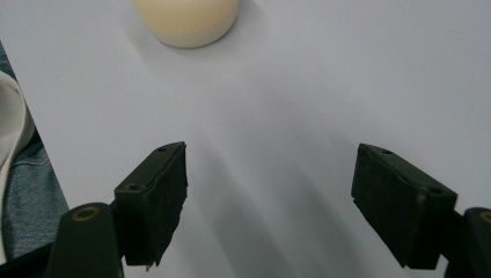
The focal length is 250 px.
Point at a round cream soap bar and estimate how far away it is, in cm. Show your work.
Pixel: (188, 23)
Edges: (145, 23), (232, 23)
Span in the image = 232 − 145 = 87 px
Actual span ≈ 5.1 cm
Distance from the camera = focal length × actual span / span in the image = 250 × 5.1 / 87 = 14.7 cm
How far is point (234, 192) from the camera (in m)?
0.124
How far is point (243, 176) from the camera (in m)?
0.128
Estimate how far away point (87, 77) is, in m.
0.157
